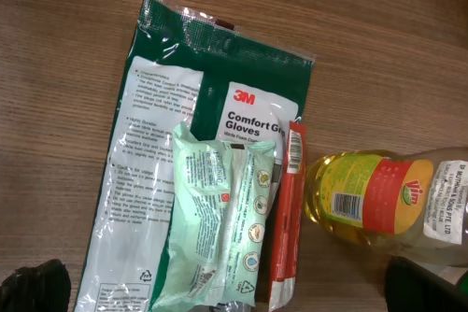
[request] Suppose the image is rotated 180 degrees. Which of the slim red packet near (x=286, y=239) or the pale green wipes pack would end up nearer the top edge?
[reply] the slim red packet
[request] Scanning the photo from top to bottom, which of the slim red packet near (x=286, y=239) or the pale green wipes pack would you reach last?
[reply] the slim red packet
